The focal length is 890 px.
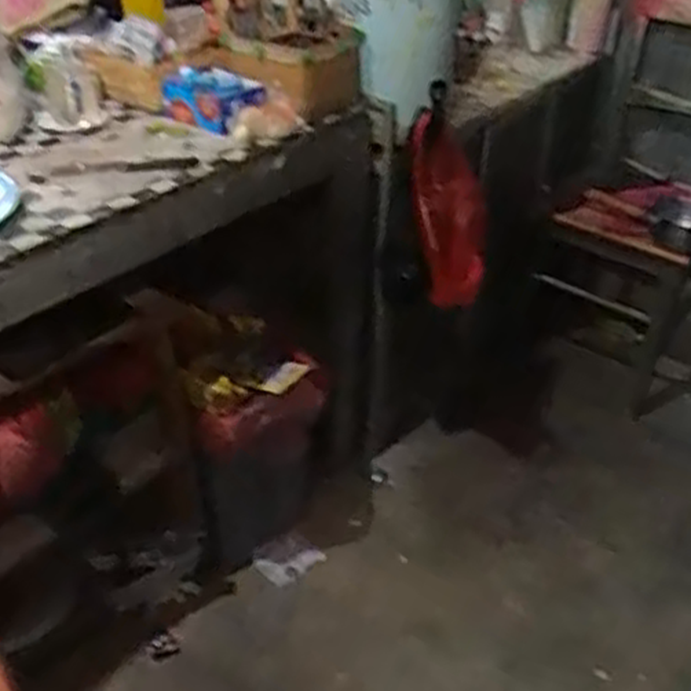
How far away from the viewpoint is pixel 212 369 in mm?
1394

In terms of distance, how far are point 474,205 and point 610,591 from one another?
739 millimetres

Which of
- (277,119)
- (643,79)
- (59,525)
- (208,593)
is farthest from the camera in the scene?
(643,79)

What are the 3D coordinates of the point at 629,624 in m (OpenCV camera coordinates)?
(0.494, 0.484, 1.549)

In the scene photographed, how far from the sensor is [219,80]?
1.295m

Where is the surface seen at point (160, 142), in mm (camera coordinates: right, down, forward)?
(-260, -285, 1249)

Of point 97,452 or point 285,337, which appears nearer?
point 97,452

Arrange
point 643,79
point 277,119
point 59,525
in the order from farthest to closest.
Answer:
point 643,79, point 59,525, point 277,119

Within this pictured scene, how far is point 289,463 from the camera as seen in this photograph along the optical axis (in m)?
1.567

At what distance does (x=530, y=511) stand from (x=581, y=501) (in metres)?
0.107

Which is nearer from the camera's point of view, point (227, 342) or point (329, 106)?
point (329, 106)

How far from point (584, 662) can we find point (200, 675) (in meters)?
0.643

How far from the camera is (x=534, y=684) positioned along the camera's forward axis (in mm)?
1484

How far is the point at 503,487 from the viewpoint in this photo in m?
1.780

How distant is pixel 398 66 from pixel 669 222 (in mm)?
679

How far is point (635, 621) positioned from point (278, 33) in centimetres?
114.4

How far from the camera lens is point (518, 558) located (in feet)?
5.446

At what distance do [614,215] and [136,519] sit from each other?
1.052 meters

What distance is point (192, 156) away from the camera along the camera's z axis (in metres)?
1.208

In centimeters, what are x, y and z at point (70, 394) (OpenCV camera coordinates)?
(-40.3, 7.2, 131.4)

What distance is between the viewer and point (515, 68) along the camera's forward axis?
1.665 meters

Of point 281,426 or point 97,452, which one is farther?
point 281,426

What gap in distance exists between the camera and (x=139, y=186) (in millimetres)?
1152
